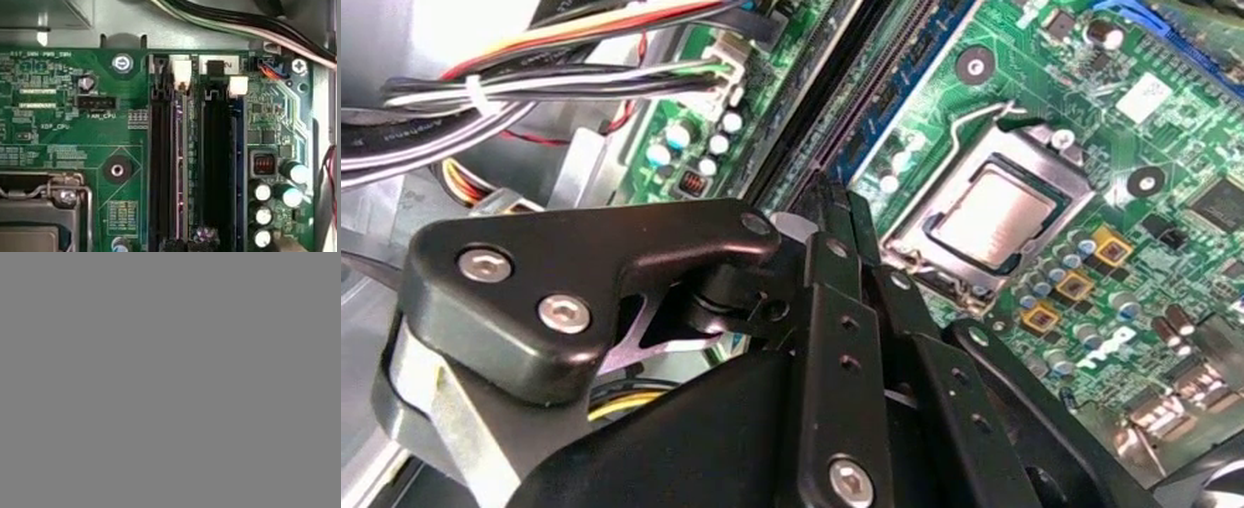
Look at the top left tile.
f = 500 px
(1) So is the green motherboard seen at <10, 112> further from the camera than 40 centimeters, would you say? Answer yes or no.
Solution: no
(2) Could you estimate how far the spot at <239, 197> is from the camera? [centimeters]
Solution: The depth is 19.3 centimeters.
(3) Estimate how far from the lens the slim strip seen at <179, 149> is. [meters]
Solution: Somewhere near 0.199 meters.
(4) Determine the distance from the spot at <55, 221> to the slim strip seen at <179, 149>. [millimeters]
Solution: Around 57 millimeters.
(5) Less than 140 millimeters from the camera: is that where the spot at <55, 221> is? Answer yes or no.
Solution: no
